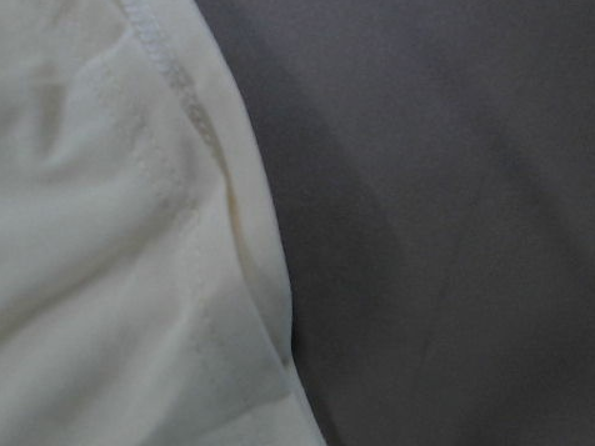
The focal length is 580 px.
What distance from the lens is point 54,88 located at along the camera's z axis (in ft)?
0.525

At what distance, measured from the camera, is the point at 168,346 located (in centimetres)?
15.1

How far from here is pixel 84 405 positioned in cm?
15.2

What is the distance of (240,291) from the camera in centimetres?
14.8

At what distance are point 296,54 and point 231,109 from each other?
0.97 inches

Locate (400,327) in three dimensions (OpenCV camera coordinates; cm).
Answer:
(2.8, 2.8, 15.8)

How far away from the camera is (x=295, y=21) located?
0.163 metres

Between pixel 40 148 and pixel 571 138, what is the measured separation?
0.146 meters

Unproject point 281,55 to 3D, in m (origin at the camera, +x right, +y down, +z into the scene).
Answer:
(-0.004, -0.047, 0.163)

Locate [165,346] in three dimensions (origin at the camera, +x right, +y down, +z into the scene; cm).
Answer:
(-3.5, 3.3, 15.1)

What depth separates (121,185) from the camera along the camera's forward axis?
155mm

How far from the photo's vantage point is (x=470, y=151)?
16.0cm

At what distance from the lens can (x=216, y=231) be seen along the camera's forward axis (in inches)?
5.98

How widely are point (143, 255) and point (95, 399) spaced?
0.132 ft

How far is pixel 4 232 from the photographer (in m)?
0.157

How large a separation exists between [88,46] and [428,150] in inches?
3.93

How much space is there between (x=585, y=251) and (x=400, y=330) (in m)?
0.053

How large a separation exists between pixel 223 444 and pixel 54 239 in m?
0.072
